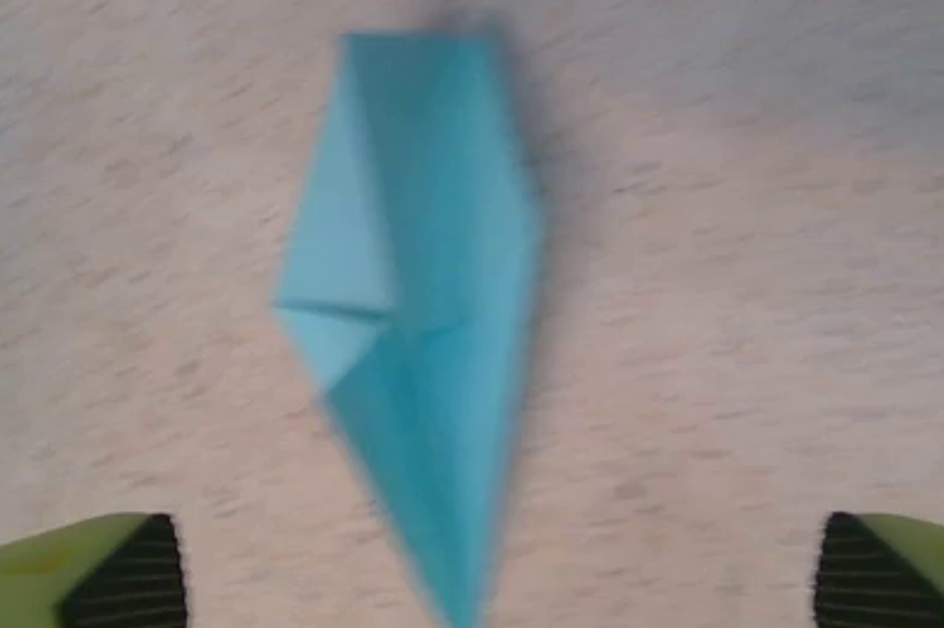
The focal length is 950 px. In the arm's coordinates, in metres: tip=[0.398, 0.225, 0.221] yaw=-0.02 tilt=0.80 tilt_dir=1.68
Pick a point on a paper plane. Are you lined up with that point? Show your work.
Paper plane: pixel (416, 321)
Going straight down, the gripper lands at: (592, 541)
Offset right in the picture: about -0.050 m
Offset up in the picture: about 0.066 m
Picture right, in the arm's axes = (cos(yaw), sin(yaw)) = (cos(-0.02), sin(-0.02)) = (1.000, -0.020)
Picture up, in the arm's axes = (-sin(yaw), cos(yaw)) = (0.020, 1.000)
Move = offset right * picture right + offset up * picture up = -0.050 * (1.000, -0.020) + 0.066 * (0.020, 1.000) = (-0.049, 0.067) m
Goal = tip + move = (0.398, 0.225) + (-0.049, 0.067) = (0.349, 0.292) m
Distance to move = sqrt((-0.049)^2 + 0.067^2) = 0.083 m
Lined up (within 0.02 m)? 0.083 >= 0.02, so no
